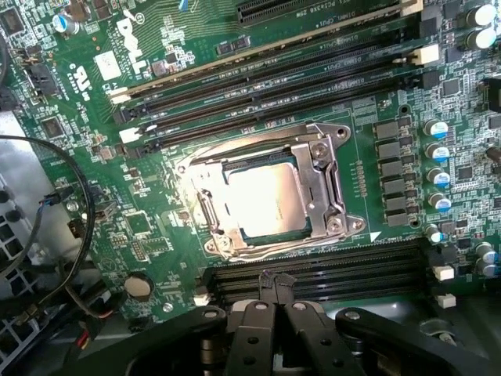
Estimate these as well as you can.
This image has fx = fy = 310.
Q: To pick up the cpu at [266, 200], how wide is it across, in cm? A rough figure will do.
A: 4 cm
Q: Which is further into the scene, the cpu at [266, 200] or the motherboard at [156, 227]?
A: The motherboard
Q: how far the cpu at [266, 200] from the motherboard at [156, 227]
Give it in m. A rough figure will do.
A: 0.08 m
